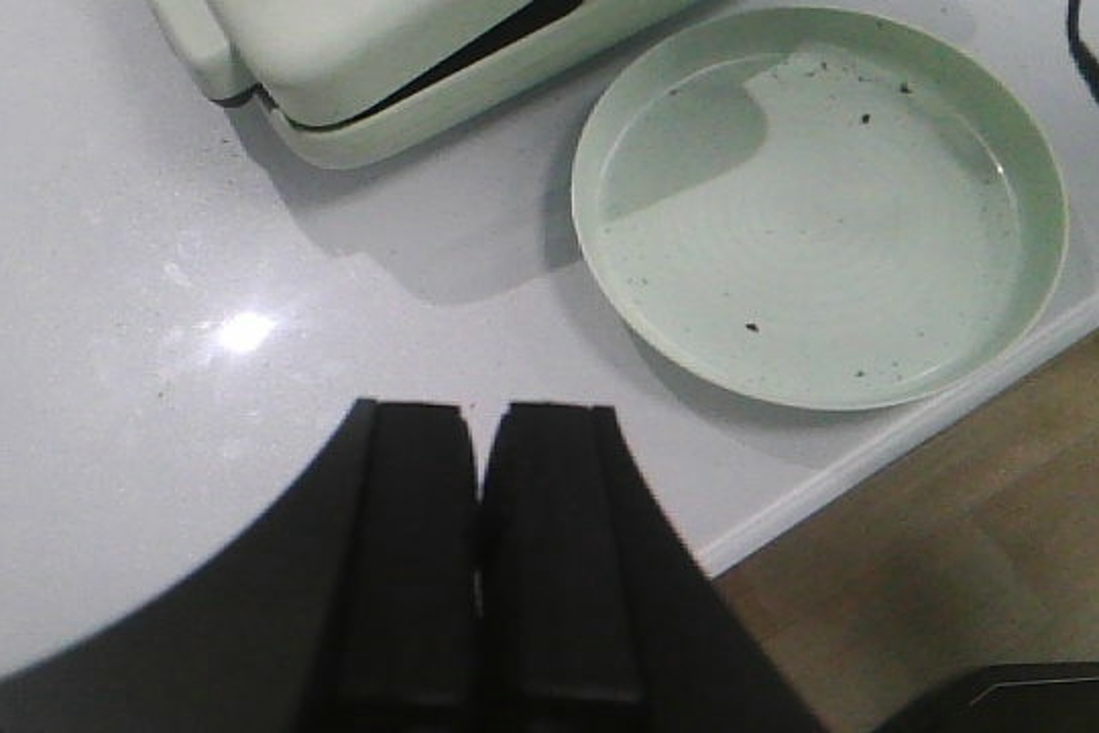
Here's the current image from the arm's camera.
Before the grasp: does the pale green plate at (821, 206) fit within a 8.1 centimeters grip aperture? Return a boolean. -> False
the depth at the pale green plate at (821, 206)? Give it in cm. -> I'd estimate 40 centimeters.
